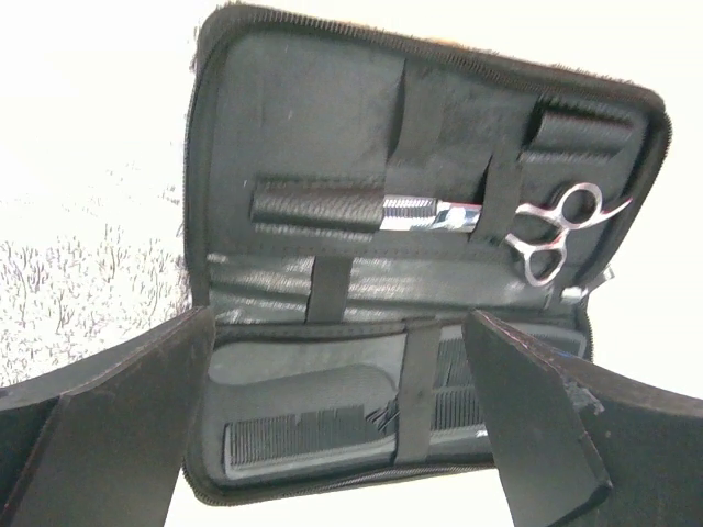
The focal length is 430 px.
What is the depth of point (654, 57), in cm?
21.2
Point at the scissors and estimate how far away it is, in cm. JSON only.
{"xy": [406, 213], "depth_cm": 19.2}
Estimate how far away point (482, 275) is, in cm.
21.9
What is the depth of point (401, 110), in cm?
17.5
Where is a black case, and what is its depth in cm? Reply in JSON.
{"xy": [341, 387], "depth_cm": 20.8}
